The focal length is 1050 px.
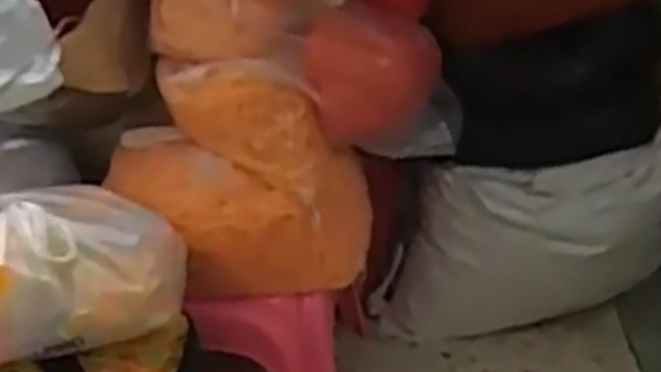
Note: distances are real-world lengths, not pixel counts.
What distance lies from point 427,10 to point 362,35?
0.309 feet

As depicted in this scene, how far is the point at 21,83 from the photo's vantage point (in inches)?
50.34

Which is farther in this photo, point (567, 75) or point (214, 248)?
point (567, 75)

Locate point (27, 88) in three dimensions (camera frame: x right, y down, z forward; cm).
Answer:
(-37.2, -12.0, 126.2)

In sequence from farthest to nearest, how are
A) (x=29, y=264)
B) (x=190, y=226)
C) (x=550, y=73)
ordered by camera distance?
(x=550, y=73)
(x=190, y=226)
(x=29, y=264)

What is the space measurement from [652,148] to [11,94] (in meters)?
0.924

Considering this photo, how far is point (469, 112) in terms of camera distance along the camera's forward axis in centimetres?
149.2

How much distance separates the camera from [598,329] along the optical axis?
1655 mm

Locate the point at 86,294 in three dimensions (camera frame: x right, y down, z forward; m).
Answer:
(-0.265, 0.119, 1.129)

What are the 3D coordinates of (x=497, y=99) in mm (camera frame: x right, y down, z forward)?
(234, -123, 1488)

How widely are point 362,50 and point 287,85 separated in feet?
0.356

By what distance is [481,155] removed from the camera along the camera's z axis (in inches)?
60.94

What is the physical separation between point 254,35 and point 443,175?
1.169 feet

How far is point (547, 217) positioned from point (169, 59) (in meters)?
0.581

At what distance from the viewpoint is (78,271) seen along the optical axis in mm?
1129

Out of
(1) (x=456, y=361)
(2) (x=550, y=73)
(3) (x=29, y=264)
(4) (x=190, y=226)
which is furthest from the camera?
(1) (x=456, y=361)

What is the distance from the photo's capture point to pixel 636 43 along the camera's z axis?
58.11 inches

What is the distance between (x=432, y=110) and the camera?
147.1 cm

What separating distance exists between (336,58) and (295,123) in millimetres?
112

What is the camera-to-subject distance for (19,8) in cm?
129.7

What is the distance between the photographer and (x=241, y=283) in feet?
4.521

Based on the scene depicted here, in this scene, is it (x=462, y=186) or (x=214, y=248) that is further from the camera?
(x=462, y=186)
